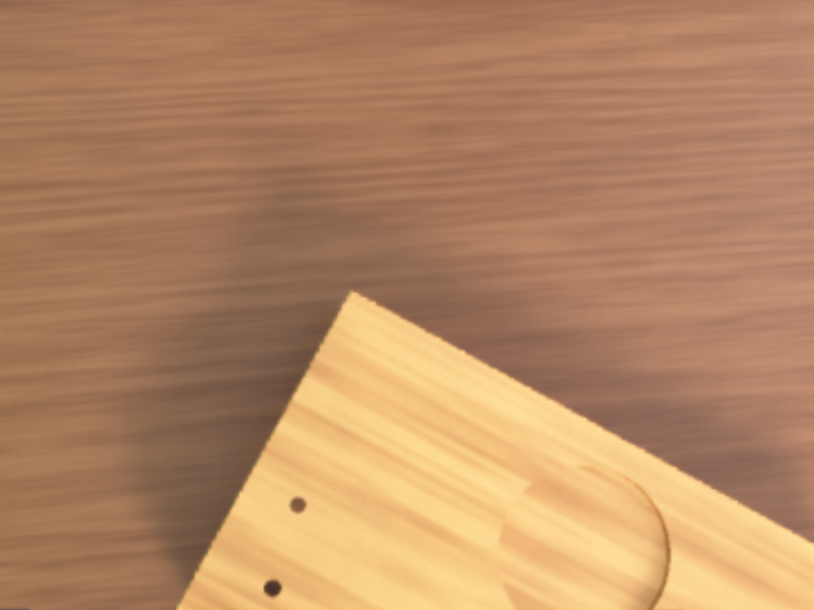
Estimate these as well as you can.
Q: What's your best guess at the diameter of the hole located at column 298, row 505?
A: Approximately 5 millimeters.
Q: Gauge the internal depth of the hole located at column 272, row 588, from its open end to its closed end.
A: Approximately 7 millimeters.
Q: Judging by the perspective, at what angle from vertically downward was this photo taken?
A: Approximately 11 deg.
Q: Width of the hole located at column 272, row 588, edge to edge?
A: Approximately 5 millimeters.
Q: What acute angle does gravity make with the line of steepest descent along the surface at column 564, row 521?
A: Approximately 90 deg.
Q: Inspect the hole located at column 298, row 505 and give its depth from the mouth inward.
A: Approximately 4 millimeters.
